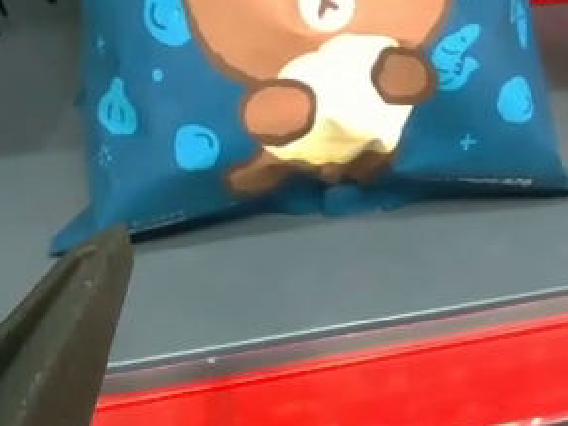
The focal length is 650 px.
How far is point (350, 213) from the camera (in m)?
0.264
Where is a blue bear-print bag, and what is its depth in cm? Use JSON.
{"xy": [316, 81], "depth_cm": 21.8}
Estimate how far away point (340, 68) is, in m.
0.218
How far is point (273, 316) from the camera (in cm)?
22.3
